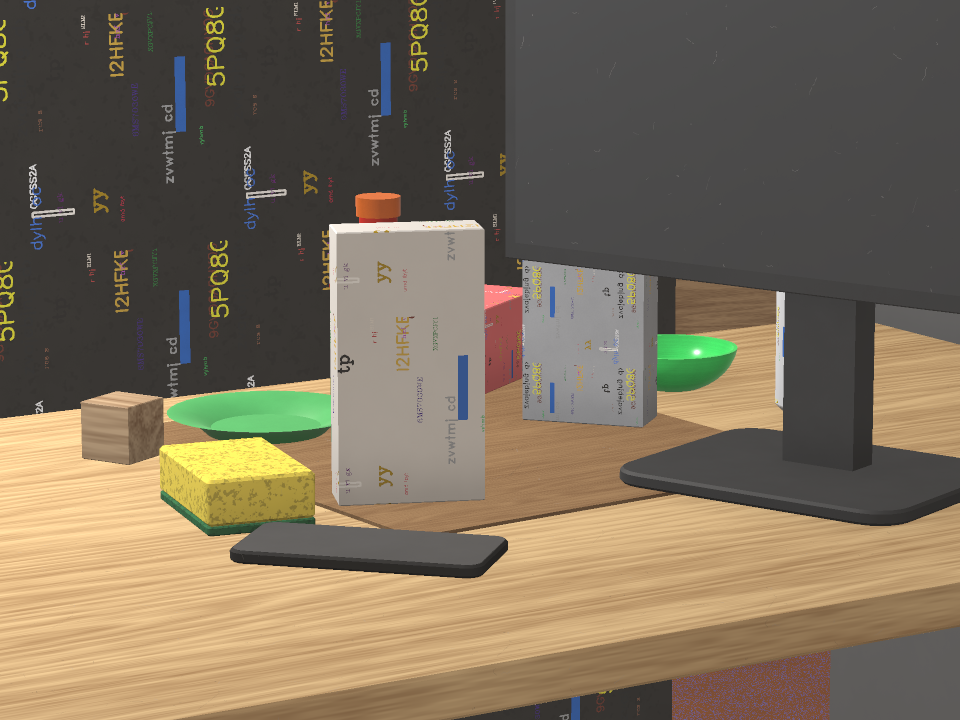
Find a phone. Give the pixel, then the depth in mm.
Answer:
(370, 550), 2132 mm

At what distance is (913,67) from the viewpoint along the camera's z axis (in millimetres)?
2230

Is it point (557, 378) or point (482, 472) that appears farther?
point (557, 378)

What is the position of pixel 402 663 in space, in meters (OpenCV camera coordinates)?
(-0.043, 0.167, 1.921)

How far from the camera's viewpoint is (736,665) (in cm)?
200.7

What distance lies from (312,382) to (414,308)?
0.430 metres

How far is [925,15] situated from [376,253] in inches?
15.01

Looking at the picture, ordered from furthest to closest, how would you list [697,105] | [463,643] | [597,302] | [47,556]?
[597,302], [697,105], [47,556], [463,643]

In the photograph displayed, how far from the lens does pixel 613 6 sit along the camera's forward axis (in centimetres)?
236.3

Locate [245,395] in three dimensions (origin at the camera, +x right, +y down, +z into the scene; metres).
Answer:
(-0.171, 0.026, 2.544)

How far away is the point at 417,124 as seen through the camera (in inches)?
118.63

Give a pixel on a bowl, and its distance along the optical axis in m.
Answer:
[691,361], 2.600 m

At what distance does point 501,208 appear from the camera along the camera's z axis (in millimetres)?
3072

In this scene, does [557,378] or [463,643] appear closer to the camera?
[463,643]

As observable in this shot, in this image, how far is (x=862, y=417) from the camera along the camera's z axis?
2320 millimetres

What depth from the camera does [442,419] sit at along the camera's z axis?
226.7 cm

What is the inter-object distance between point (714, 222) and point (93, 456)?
18.03 inches

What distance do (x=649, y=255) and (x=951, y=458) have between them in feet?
0.807

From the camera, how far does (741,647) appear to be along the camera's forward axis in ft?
6.582
